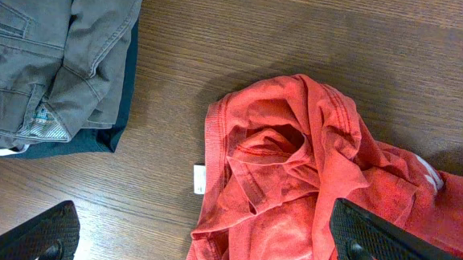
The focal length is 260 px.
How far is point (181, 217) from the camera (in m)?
0.305
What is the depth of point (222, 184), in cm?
27.4
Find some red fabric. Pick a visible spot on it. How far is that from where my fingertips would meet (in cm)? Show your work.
Where the fingertips would meet: pixel (204, 213), depth ≈ 9.5 cm
Red fabric: pixel (296, 156), depth ≈ 24.4 cm
Ahead = object depth - fingertip depth = 24.4 - 9.5 = 14.9 cm
Right of the fingertips ≈ 8.5 cm
Down from the fingertips ≈ -0.1 cm
Straight-line distance = sqrt(ahead^2 + right^2 + down^2) = sqrt(14.9^2 + 8.5^2 + (-0.1)^2) = 17.2 cm
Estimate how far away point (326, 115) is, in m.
0.223
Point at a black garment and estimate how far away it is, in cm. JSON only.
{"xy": [92, 140], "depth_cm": 25.2}
